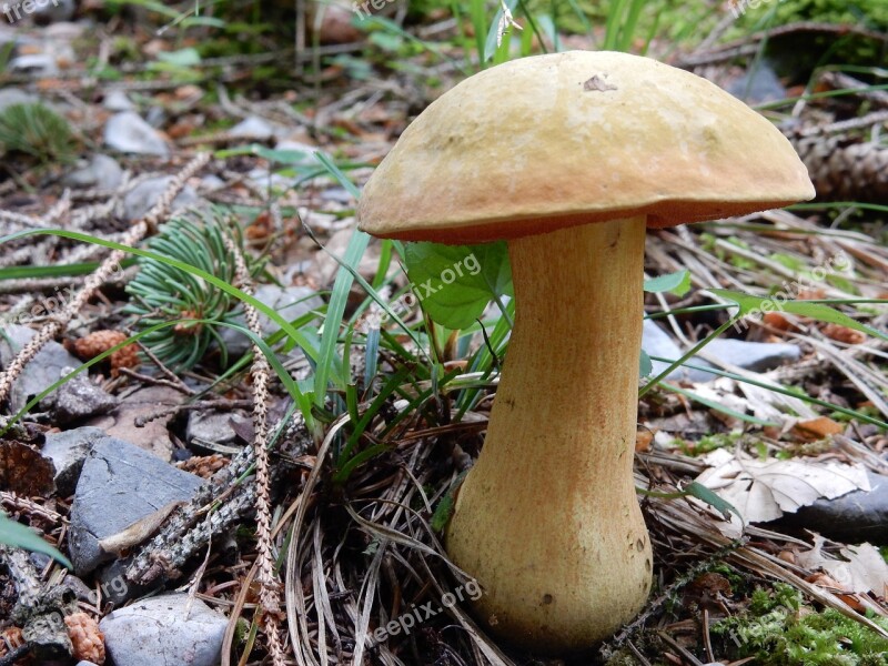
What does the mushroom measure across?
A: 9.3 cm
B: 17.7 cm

A

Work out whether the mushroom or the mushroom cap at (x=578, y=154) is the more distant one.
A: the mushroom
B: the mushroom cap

A

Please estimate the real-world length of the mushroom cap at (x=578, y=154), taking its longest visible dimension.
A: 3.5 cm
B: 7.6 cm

B

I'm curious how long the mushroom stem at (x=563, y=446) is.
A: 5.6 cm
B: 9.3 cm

B

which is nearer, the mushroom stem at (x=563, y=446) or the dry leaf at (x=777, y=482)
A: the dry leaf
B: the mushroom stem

B

